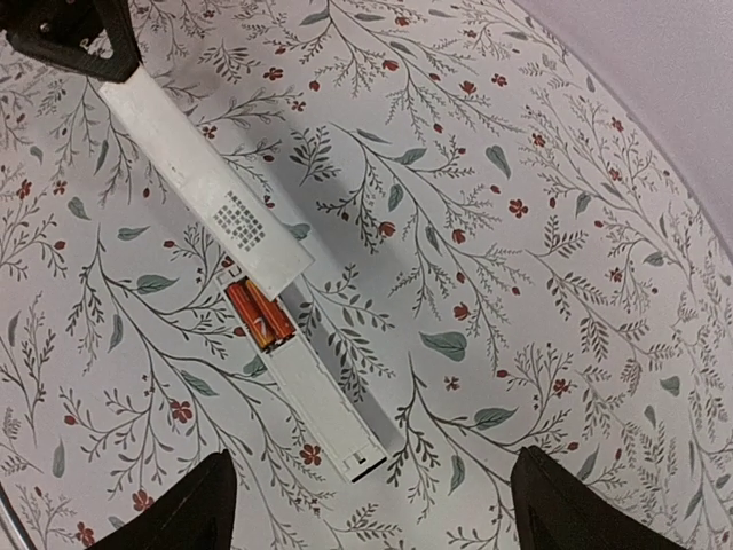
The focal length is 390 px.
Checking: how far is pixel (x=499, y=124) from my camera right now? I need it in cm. 31.7 centimetres.
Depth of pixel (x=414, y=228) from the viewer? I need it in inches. 10.9 inches.
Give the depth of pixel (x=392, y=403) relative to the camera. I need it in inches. 9.5 inches.
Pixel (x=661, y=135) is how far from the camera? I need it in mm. 351 millimetres.
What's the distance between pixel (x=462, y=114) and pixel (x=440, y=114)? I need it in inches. 0.8 inches.
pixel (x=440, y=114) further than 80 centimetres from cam No.
